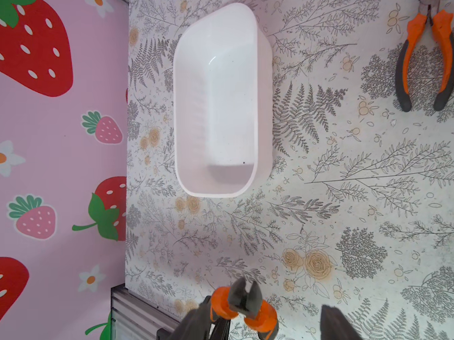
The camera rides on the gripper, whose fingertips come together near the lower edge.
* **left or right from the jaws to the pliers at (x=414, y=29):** right
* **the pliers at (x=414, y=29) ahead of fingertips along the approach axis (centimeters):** 22.9
